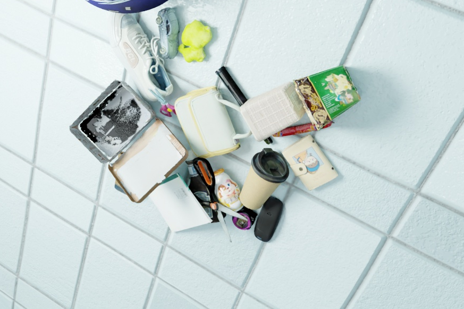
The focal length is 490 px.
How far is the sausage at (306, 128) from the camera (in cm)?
109.6
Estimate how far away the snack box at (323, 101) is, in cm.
99.8
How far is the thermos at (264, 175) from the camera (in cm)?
114.8
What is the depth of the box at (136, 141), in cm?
117.6
